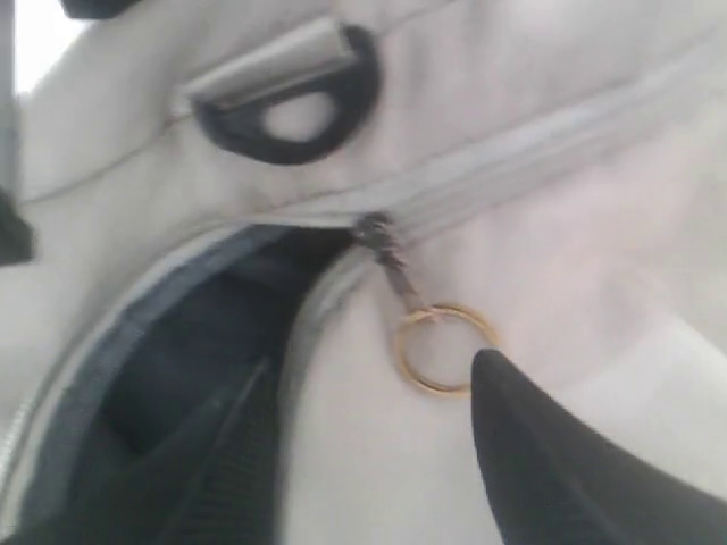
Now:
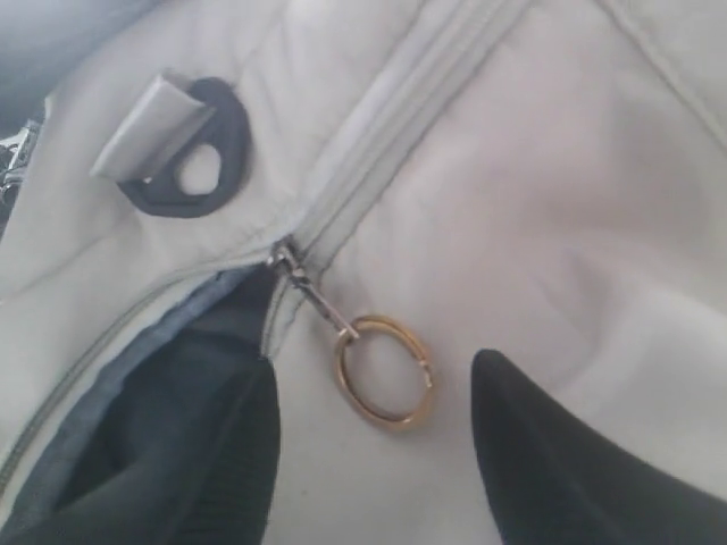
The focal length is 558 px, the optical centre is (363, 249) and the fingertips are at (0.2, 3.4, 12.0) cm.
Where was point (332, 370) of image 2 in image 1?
[390, 340]
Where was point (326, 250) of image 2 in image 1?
[419, 233]
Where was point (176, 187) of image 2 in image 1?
[258, 125]
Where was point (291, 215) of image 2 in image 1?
[392, 190]
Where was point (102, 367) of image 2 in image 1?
[127, 306]
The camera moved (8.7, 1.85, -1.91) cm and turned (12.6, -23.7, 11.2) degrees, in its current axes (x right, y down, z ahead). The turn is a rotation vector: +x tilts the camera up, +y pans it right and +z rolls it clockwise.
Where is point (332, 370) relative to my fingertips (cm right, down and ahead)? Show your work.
Match in image 1: (390, 340)
Lens distortion: small
Without the rotation = (390, 340) rotated by (-12.6, 23.7, -11.2) degrees = (687, 460)
Disparity in x = 687 - 332 = 355 px
Pixels from centre = 687 - 363 = 324 px
Depth = (focal length * move right - pixels from centre * move ahead) / disparity = (558 * 8.7 - 324 * (-1.91)) / 355 = (4854.6 - (-618.84)) / 355 = 5473.44 / 355 = 15.4 cm
Right of the camera = (x - centre x) * depth / focal length = (332 - 363) * 15.4 / 558 = -0.9 cm
Down from the camera = (y - centre y) * depth / focal length = (370 - 249) * 15.4 / 558 = 3.3 cm
From the fingertips = (right, down, depth) - fingertips = (-0.9, 3.3, 15.4) - (0.2, 3.4, 12.0) = (-1.1, -0.1, 3.4) cm
Between the fingers? no
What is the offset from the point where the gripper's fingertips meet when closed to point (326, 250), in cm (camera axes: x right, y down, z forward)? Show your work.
Match in image 1: (419, 233)
Lens distortion: small
Without the rotation = (419, 233) rotated by (-12.6, 23.7, -11.2) degrees = (689, 327)
Disparity in x = 689 - 326 = 363 px
Pixels from centre = 689 - 363 = 326 px
Depth = (focal length * move right - pixels from centre * move ahead) / disparity = (558 * 8.7 - 326 * (-1.91)) / 363 = (4854.6 - (-622.66)) / 363 = 5477.26 / 363 = 15.1 cm
Right of the camera = (x - centre x) * depth / focal length = (326 - 363) * 15.1 / 558 = -1.0 cm
Down from the camera = (y - centre y) * depth / focal length = (250 - 249) * 15.1 / 558 = 0.0 cm
From the fingertips = (right, down, depth) - fingertips = (-1.0, 0.0, 15.1) - (0.2, 3.4, 12.0) = (-1.2, -3.4, 3.1) cm
Between the fingers? no
